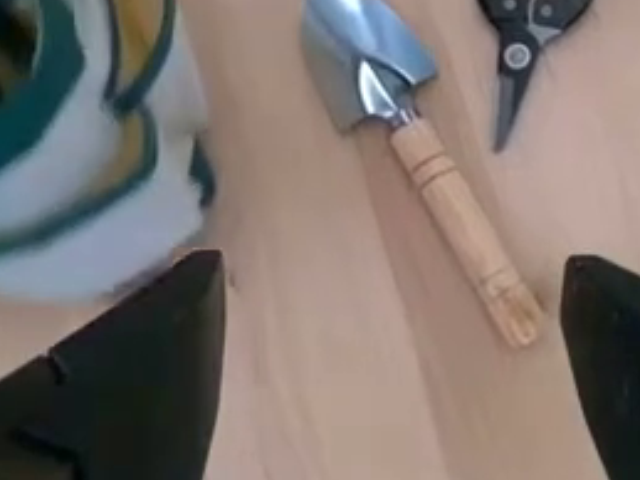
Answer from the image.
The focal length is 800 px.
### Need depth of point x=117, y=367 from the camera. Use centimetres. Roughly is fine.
Somewhere near 7 centimetres.

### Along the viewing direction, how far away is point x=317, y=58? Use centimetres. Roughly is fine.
Around 34 centimetres.

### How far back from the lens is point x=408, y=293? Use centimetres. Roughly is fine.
Depth: 32 centimetres.

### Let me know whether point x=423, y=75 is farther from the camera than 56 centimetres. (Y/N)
N

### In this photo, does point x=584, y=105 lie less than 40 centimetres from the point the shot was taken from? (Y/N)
Y

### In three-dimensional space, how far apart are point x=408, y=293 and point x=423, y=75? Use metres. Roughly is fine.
My estimate is 0.09 metres.

